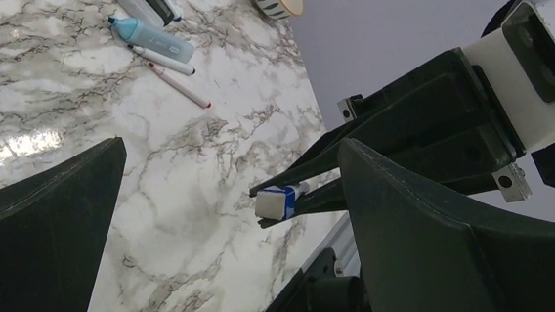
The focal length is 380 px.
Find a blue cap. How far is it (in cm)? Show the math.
Position in the image: (279, 200)
Opposite edges: (280, 188), (284, 220)
Size in the image = sqrt((284 - 280)**2 + (220 - 188)**2) = 32 px
Real size ~ 1.7 cm
Depth = focal length * real size / size in the image = 380 * 1.7 / 32 = 20.2 cm
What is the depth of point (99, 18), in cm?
34.7
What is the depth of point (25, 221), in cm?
8.4
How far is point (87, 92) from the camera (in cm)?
31.3
